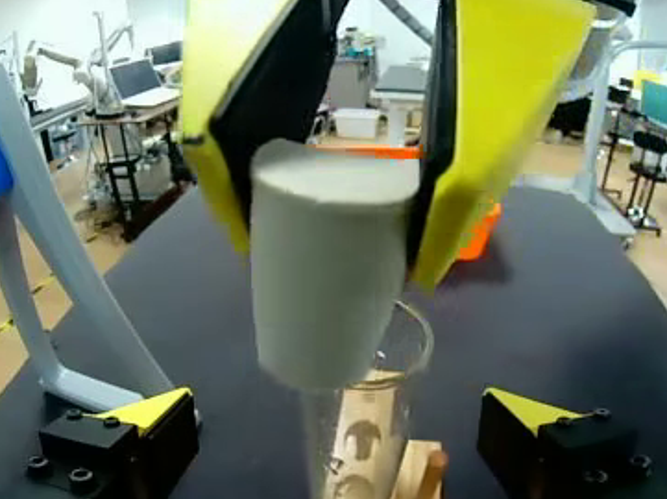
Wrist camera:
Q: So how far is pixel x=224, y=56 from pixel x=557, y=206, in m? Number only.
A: 0.639
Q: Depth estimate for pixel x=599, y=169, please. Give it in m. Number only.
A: 2.938
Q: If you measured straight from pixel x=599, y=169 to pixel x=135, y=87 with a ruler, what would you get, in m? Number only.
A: 3.705
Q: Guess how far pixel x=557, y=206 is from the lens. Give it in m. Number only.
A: 0.571
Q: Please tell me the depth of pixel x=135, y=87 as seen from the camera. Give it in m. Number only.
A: 1.888
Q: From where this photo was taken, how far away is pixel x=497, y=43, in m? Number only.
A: 0.062
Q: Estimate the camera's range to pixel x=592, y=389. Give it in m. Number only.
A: 0.269
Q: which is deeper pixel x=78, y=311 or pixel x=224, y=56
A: pixel x=78, y=311
